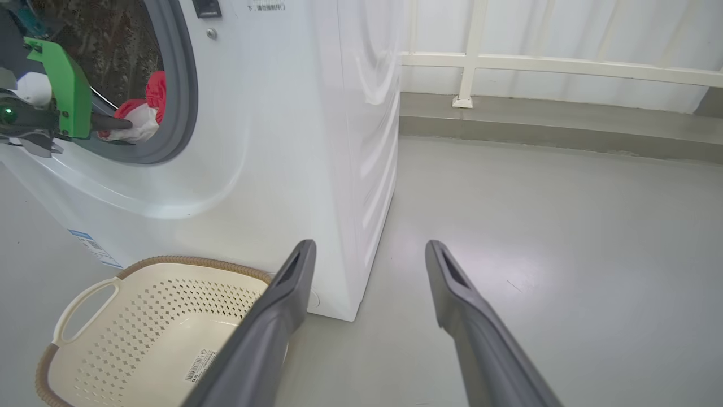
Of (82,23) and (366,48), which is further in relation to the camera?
(82,23)

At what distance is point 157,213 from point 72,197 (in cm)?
16.7

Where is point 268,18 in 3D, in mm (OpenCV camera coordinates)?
(-61, -123, 183)

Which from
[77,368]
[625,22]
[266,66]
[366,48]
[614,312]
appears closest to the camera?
[266,66]

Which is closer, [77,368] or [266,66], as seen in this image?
[266,66]

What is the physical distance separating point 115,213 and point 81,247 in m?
0.41

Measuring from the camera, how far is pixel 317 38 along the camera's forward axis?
0.18 m

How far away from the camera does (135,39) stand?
50.3 centimetres

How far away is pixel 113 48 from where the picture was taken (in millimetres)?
462

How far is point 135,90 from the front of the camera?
0.48 metres

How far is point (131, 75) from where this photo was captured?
48.1 cm

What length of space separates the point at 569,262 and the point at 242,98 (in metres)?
0.64

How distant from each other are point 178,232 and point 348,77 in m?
0.34

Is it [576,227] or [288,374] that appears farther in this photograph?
[576,227]

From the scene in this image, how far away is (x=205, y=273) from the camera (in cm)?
42.8

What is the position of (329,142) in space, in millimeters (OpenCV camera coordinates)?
(-26, -50, 236)

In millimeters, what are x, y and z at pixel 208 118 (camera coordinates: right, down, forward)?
(-152, -83, 274)

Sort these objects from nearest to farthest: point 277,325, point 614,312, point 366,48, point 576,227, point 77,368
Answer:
point 277,325 < point 366,48 < point 77,368 < point 614,312 < point 576,227

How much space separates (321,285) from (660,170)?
995 mm

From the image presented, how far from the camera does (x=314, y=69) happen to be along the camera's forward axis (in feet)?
0.65

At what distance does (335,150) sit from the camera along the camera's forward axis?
246mm

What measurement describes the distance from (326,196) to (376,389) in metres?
0.31

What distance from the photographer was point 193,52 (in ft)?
0.77
